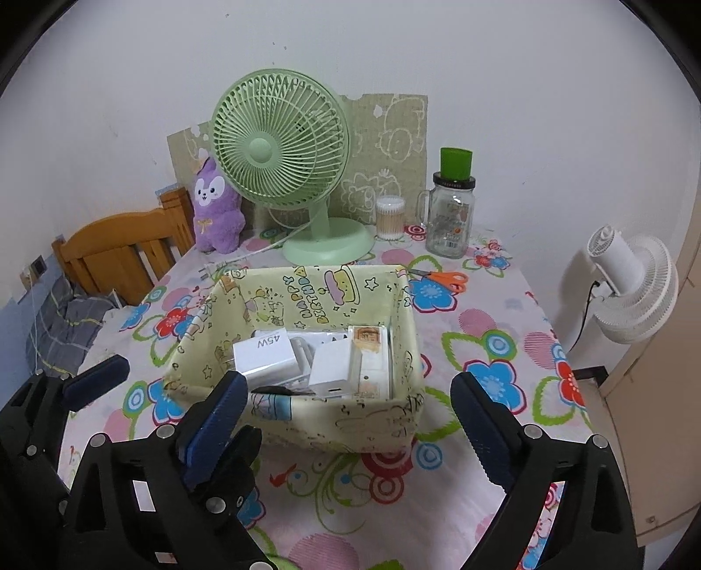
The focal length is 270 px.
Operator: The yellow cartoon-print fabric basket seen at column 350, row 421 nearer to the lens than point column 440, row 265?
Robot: Yes.
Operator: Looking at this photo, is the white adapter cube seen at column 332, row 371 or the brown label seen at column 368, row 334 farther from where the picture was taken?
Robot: That would be the brown label.
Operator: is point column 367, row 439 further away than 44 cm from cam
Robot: No.
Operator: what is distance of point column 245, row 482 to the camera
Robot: Somewhere near 8.1 cm.
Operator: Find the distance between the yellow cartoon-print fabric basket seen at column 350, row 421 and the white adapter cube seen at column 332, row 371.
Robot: approx 7.1 cm
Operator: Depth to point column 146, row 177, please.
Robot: I'd say 52.5 cm.
